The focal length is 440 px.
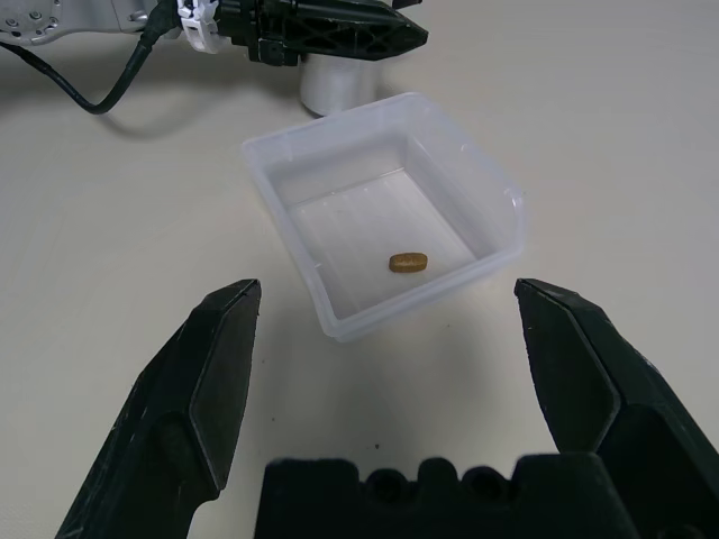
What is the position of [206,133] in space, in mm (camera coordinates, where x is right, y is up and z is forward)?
(-99, 92, 301)

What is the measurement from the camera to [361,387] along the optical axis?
0.19 m

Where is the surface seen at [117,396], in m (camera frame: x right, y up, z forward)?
(-0.101, -0.055, 0.190)

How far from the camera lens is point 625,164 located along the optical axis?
26.1 cm

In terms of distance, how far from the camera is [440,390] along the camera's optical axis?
0.621ft

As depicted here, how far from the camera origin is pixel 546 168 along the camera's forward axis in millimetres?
259

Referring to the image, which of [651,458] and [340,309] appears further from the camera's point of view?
[340,309]

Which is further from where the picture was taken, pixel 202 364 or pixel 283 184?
pixel 283 184

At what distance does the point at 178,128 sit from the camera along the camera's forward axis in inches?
11.99

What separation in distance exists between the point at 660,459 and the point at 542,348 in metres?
0.04

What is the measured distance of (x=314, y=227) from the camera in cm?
24.5

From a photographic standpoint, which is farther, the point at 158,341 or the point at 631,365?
the point at 158,341

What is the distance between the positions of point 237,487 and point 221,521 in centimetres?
1.2

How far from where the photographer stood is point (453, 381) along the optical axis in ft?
0.63

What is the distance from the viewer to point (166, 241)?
0.24 meters

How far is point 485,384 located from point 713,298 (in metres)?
0.12

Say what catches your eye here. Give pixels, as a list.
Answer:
- clear box (372,314)

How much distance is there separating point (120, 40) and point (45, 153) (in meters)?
0.13
